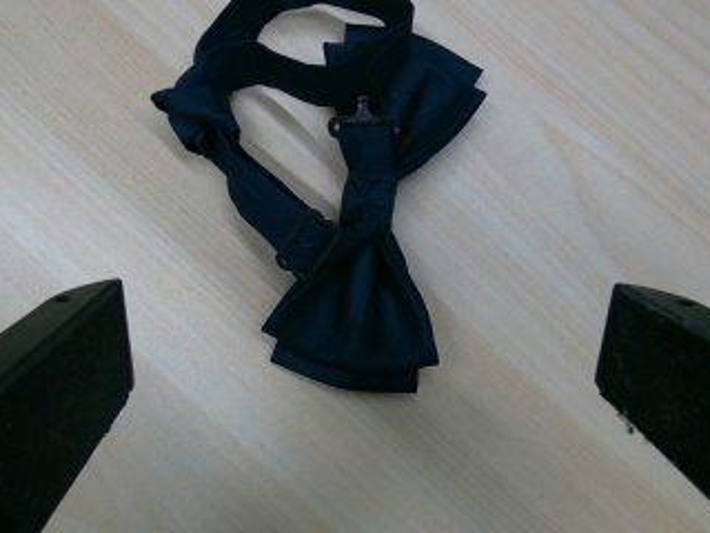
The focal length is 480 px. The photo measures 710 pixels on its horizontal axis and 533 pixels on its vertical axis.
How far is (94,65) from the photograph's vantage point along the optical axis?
162 mm

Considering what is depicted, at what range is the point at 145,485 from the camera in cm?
16.0

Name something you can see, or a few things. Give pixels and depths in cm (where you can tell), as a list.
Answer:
- light wooden table [16,167]: 16.0 cm
- dark navy bow tie [351,323]

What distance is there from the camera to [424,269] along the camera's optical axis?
16.8 centimetres

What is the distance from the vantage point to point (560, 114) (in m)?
0.172

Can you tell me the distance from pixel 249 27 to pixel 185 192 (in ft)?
0.202

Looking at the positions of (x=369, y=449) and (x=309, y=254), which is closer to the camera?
(x=309, y=254)

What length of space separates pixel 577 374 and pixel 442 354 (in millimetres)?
47

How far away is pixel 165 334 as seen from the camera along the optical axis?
0.162 meters

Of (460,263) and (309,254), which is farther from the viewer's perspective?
(460,263)

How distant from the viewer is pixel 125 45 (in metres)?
0.163

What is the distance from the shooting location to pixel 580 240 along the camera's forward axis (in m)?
0.171

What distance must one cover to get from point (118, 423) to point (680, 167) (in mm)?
212

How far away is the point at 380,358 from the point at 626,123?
118 mm

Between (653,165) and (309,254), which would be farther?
(653,165)

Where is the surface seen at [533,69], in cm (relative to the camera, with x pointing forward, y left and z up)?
(17.2, -6.2, 6.9)

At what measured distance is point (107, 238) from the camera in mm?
161

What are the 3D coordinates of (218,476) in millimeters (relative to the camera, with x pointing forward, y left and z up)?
(161, 47, -72)
